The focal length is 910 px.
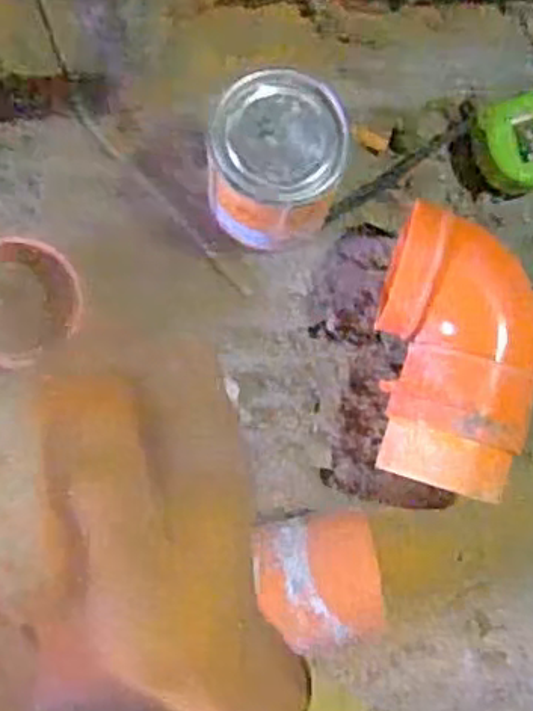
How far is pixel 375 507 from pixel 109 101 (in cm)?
32.7

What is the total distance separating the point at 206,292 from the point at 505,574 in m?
0.281

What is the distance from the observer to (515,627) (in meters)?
0.606

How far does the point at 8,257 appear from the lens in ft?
1.907

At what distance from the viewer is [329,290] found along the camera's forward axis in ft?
1.997

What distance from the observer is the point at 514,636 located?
60.4 cm

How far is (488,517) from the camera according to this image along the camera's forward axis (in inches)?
24.08

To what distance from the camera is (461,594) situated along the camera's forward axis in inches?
23.91

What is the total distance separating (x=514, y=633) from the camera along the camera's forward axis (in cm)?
60.5

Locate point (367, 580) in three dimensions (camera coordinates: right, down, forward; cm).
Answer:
(6.9, 15.2, 60.5)

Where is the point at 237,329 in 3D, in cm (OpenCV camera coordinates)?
(-1.9, -1.7, 61.2)

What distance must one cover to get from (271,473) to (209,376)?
0.253ft

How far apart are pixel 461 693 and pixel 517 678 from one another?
0.041m

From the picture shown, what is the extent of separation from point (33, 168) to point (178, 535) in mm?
264

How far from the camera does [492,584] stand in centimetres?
61.1

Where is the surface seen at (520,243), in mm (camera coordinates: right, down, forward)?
(177, -78, 629)

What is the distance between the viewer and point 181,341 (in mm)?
616

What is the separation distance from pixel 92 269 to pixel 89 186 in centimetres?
5.6
